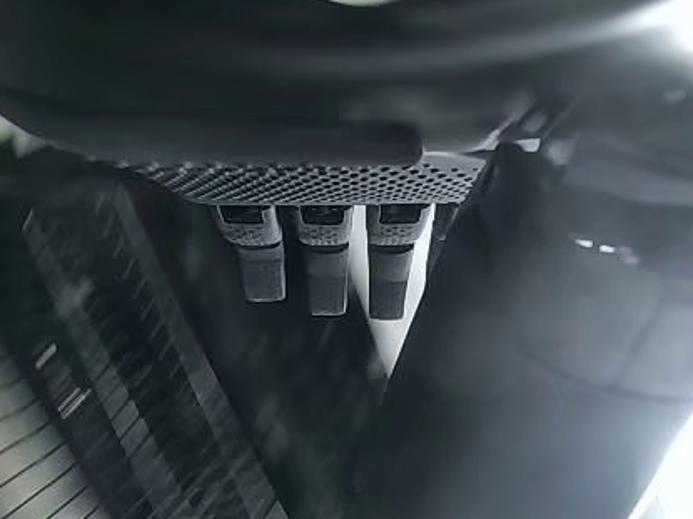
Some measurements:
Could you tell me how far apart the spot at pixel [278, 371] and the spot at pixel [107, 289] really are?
~16.0 cm.
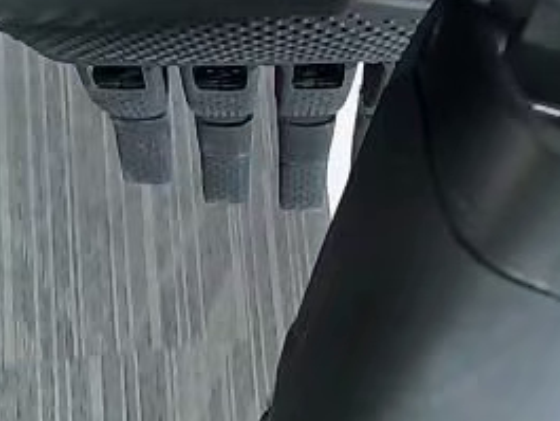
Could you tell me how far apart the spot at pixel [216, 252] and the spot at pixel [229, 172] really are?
~52.7 cm.
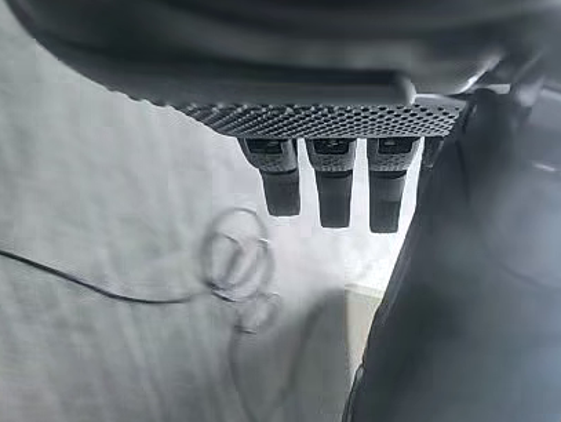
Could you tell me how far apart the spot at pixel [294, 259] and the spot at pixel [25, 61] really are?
~78.5 cm.
